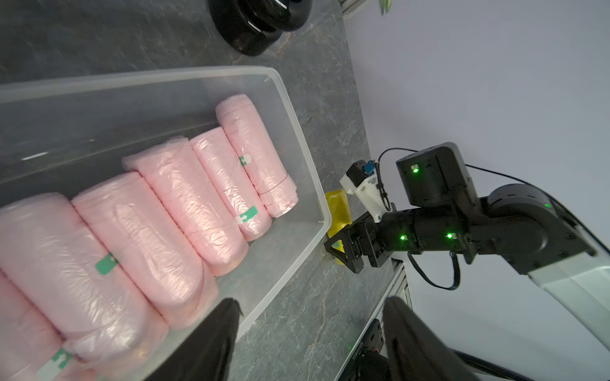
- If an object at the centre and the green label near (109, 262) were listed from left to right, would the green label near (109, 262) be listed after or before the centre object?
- before
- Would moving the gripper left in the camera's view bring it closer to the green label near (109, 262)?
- yes
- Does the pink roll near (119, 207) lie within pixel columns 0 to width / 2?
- yes
